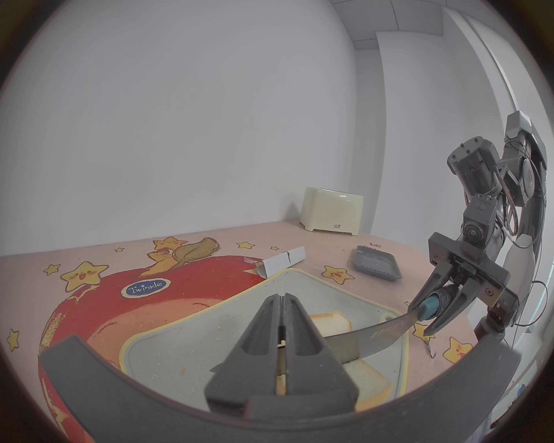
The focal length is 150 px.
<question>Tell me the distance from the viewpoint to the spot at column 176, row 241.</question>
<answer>11.4 inches.</answer>
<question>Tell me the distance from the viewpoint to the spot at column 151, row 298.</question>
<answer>5.2 inches.</answer>
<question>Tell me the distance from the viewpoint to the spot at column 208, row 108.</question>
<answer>11.7 inches.</answer>
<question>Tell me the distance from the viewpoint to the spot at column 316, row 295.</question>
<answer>7.7 inches.</answer>
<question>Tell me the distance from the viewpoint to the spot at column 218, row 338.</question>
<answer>4.3 inches.</answer>
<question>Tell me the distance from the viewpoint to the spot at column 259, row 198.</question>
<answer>20.4 inches.</answer>
